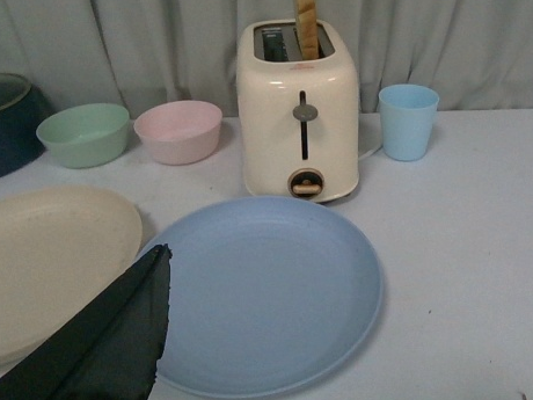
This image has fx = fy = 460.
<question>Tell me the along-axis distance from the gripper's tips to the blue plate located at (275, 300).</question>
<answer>8.3 in.</answer>
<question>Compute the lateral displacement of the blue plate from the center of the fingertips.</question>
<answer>1.3 in left.</answer>
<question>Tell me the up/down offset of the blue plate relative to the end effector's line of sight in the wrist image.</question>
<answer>10.2 in down.</answer>
